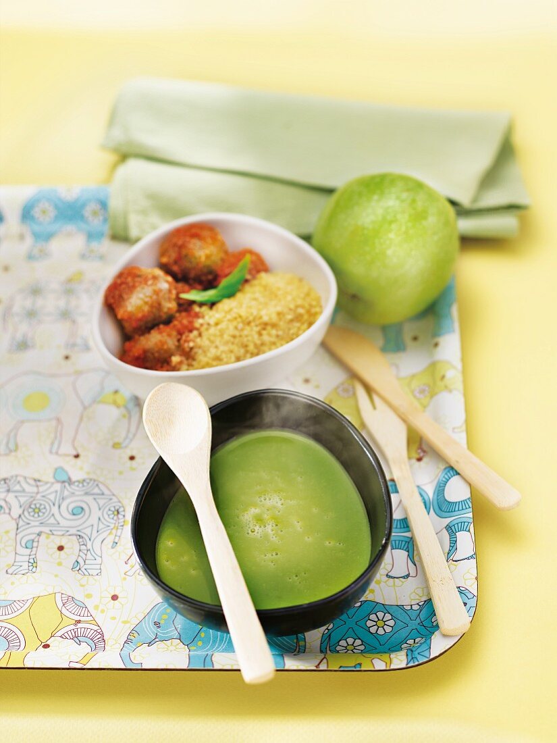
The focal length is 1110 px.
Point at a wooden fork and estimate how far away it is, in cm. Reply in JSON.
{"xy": [414, 511], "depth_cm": 50.7}
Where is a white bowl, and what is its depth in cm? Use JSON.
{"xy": [240, 371], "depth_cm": 52.7}
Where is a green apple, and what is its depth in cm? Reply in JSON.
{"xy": [387, 246], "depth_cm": 56.6}
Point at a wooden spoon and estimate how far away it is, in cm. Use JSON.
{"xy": [190, 467], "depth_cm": 47.7}
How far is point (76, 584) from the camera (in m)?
0.50
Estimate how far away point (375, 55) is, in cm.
81.4
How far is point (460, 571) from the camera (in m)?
0.49
